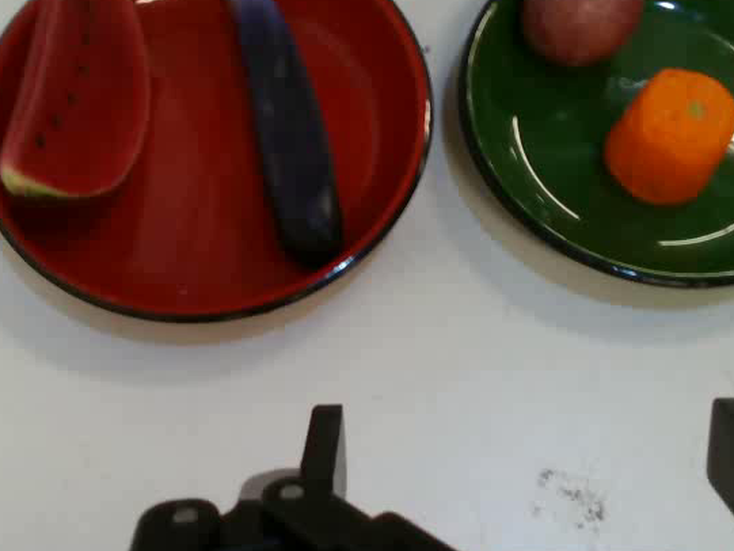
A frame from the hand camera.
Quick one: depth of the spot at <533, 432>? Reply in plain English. From where the picture was taken, the spot at <533, 432> is about 16.1 inches away.
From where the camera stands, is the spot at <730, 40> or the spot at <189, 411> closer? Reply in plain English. In the depth comparison of the spot at <730, 40> and the spot at <189, 411>, the closer one is the spot at <189, 411>.
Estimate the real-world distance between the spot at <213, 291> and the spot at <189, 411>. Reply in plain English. The straight-line distance between the spot at <213, 291> and the spot at <189, 411> is 2.5 inches.
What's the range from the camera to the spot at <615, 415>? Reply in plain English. The spot at <615, 415> appears at a camera distance of 16.2 inches.
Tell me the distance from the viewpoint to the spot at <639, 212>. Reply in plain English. The spot at <639, 212> lies at roughly 17.7 inches from the camera.
